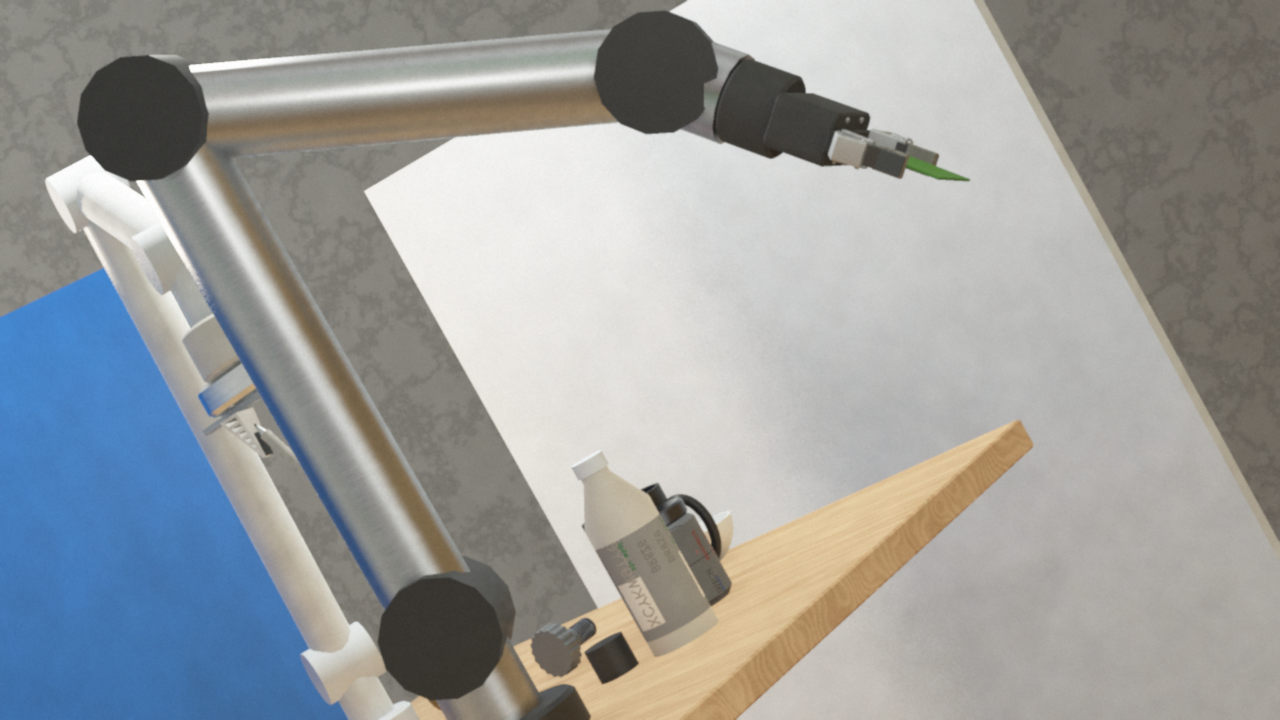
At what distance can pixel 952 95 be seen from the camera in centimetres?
318.1

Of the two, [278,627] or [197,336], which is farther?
[278,627]

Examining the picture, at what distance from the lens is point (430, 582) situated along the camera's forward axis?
248.8cm

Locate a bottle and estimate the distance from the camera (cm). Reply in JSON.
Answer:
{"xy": [642, 559], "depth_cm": 266.8}

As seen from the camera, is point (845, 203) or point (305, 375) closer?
point (305, 375)

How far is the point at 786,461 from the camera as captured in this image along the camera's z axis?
3417mm

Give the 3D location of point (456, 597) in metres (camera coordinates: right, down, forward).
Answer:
(-0.146, 0.188, 2.488)

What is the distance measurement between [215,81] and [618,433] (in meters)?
1.107

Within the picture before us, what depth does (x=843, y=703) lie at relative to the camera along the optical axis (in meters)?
3.483

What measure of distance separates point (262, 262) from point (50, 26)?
287.6 cm

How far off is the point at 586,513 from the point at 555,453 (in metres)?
0.877

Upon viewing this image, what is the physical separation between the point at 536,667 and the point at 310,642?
220 mm

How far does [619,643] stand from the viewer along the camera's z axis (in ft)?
8.858

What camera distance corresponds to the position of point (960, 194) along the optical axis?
10.538ft

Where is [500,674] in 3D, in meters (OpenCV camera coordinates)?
(-0.112, 0.252, 2.517)

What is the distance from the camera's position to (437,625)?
249.1 centimetres

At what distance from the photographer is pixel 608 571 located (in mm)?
2690

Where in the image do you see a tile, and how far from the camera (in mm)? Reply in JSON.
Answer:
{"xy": [933, 170], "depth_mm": 2480}

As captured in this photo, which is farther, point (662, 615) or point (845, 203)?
point (845, 203)
